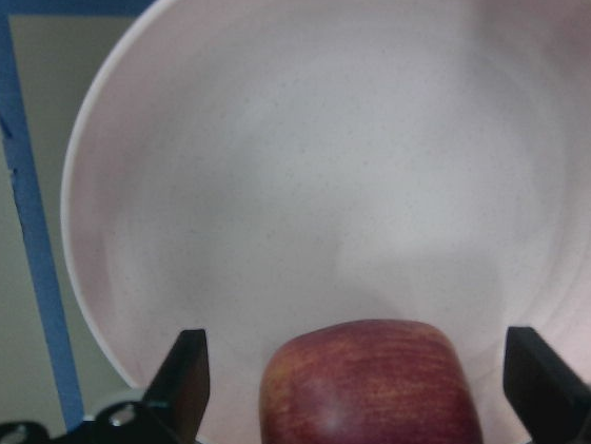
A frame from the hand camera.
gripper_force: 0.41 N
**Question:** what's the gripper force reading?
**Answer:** 0.41 N

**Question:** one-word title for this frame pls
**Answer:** Fruit

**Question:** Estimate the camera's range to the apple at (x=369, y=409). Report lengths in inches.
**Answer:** 4.5

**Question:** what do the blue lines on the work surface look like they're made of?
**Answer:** They look like strips of blue adhesive tape.

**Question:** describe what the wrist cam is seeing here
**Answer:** A dark red, apple-like fruit sits between two black gripper fingers at the bottom of the frame. Behind it is a round, pale pinkish-white bowl or plate on a greyish surface, with blue strips along the left and top edges.

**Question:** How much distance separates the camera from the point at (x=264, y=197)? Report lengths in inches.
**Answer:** 6.6

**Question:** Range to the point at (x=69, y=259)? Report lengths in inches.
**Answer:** 6.4

